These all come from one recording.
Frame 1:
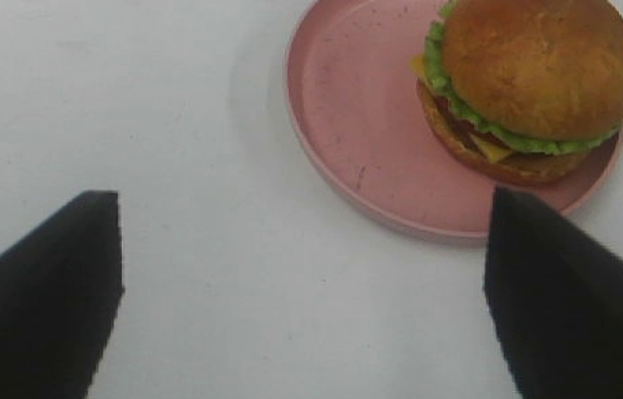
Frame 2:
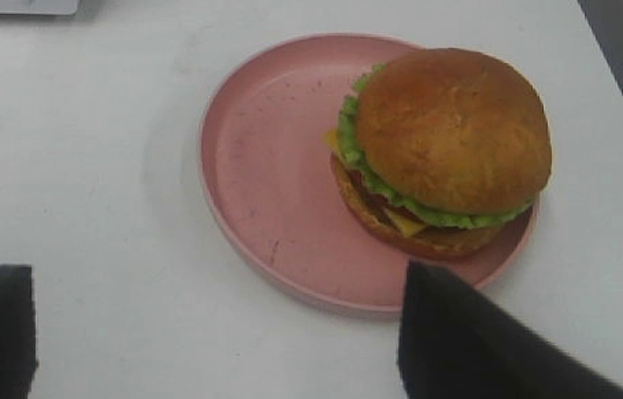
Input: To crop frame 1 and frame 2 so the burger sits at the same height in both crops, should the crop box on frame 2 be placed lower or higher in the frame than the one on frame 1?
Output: lower
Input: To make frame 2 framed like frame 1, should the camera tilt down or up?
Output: down
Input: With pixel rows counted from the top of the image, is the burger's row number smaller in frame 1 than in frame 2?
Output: yes
